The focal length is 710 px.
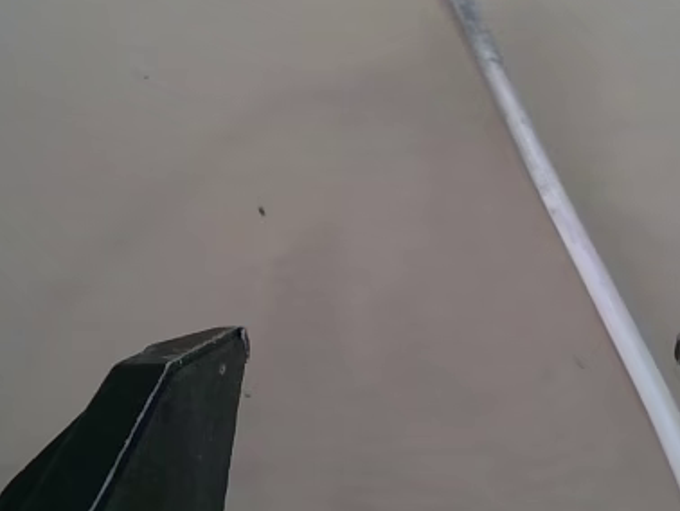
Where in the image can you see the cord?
(560, 220)

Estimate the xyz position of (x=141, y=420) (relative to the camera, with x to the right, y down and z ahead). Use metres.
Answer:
(-0.019, 0.016, 0.070)

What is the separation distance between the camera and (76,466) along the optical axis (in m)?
0.065

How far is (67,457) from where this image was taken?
0.067 metres

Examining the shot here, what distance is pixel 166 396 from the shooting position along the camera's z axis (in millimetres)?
74

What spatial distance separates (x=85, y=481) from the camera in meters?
0.064

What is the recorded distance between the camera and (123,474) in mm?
64

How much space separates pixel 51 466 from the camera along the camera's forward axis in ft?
0.216

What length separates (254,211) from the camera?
18.0cm

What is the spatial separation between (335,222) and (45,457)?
0.386 ft

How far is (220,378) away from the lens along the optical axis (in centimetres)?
9.3

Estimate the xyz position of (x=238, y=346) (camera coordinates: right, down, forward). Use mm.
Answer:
(-14, 13, 101)
